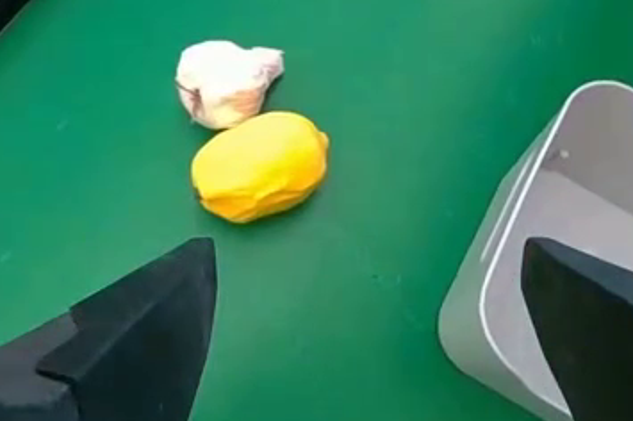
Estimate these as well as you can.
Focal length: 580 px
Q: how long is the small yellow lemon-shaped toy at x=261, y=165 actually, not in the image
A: 0.068 m end to end.
